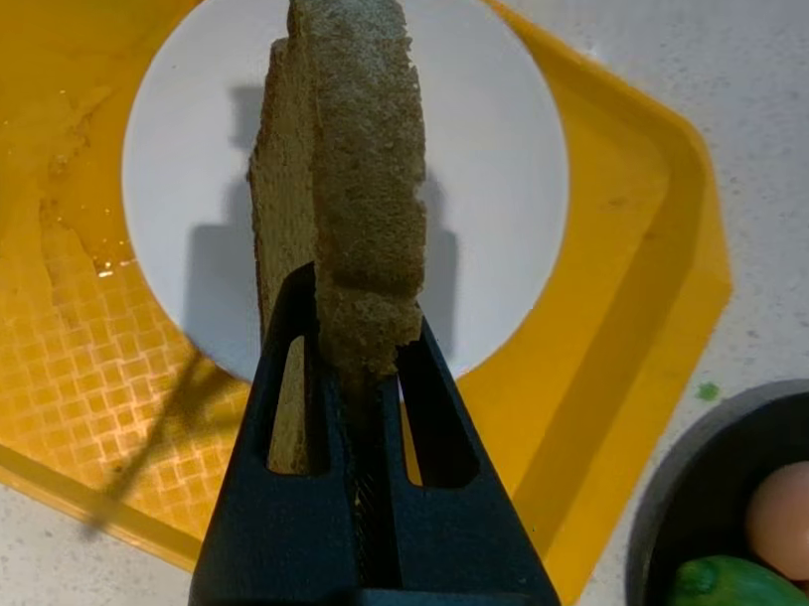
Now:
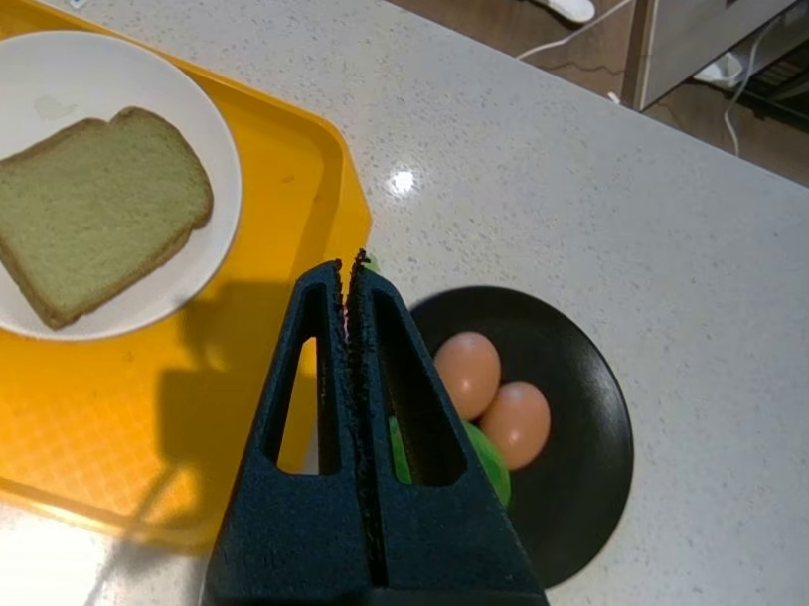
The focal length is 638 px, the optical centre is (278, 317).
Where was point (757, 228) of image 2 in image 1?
out of view
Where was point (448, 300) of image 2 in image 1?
[799, 404]
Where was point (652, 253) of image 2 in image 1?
out of view
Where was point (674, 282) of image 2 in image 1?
out of view
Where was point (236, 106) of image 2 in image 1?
[566, 87]
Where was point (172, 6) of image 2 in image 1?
out of view
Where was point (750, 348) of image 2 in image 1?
out of view
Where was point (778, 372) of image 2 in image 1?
out of view
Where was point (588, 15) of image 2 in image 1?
out of view
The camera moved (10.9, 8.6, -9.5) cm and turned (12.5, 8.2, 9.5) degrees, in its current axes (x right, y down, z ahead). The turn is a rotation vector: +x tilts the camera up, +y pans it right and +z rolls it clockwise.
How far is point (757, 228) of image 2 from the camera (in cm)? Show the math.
In image 1: out of view, so can't triangulate
Estimated depth ≈ 53.1 cm
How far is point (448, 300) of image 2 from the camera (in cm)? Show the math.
In image 1: (799, 404)
Lens distortion: too large to triangulate
Estimated depth ≈ 43.0 cm
